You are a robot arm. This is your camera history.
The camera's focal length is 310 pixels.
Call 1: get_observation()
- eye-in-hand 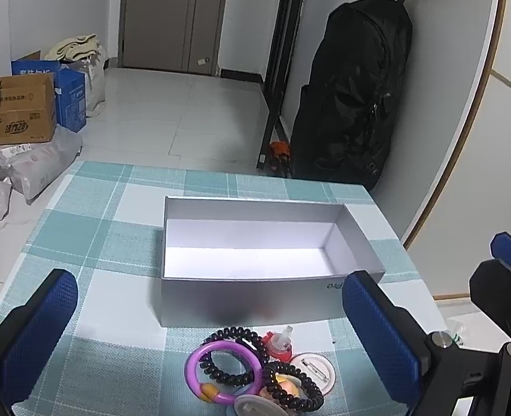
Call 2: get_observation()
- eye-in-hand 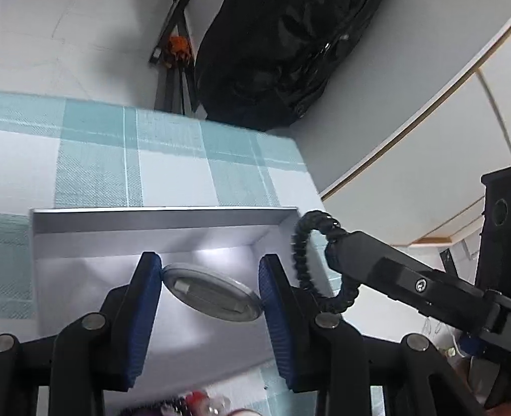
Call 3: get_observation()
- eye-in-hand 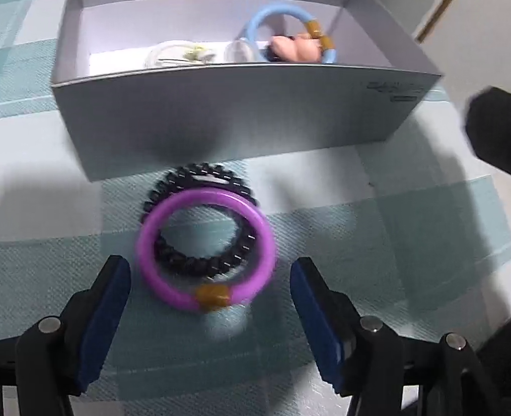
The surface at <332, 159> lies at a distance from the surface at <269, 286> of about 7.9 centimetres.
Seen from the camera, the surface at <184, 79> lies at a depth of 9.0 centimetres.
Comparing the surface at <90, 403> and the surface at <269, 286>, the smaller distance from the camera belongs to the surface at <90, 403>.
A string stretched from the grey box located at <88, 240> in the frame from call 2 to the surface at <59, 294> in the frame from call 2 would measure 4.0 centimetres.
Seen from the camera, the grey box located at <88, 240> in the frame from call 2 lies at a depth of 16.2 centimetres.
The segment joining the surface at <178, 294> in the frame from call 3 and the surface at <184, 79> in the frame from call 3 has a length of 7.5 centimetres.
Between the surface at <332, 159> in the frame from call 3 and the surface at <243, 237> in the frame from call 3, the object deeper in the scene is the surface at <332, 159> in the frame from call 3.
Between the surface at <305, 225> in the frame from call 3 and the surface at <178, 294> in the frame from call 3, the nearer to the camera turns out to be the surface at <178, 294> in the frame from call 3.
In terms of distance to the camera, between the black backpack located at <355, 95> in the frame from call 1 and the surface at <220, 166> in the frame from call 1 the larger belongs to the surface at <220, 166> in the frame from call 1.
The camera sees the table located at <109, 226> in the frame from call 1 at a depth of 29.8 centimetres.
